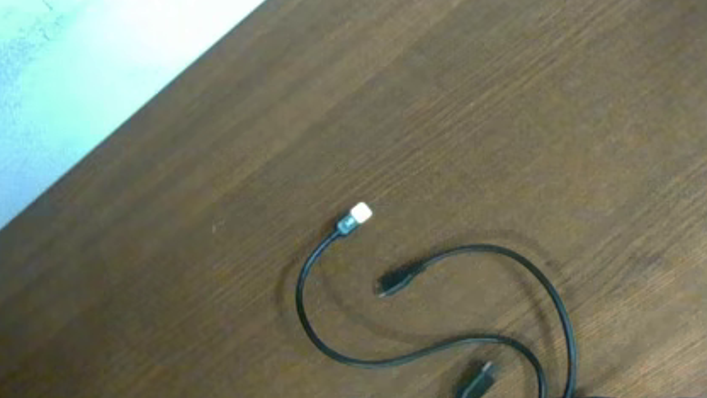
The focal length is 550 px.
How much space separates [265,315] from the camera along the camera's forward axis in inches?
19.74

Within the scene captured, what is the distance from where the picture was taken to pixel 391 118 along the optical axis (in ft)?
1.623

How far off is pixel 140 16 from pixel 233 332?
0.297 metres

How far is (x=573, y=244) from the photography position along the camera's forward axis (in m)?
0.404

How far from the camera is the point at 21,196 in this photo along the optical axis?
642 mm

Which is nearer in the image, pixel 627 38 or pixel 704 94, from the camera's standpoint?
pixel 704 94

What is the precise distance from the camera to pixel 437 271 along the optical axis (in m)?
0.444

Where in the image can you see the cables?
[537, 363]

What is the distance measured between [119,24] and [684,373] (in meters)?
0.548

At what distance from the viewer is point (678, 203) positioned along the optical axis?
1.243 feet

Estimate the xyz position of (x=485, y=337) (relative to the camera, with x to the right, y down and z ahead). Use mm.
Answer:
(102, 107, 413)

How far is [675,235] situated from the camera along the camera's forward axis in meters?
0.375

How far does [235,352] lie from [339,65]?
0.279m

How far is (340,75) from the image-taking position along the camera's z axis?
52.7cm

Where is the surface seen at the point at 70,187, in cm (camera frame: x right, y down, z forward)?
(-29.9, -1.0, 63.7)

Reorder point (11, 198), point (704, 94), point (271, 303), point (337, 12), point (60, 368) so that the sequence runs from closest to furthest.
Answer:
point (704, 94)
point (271, 303)
point (337, 12)
point (60, 368)
point (11, 198)

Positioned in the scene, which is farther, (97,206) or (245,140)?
(97,206)

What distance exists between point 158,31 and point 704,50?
47.8 centimetres
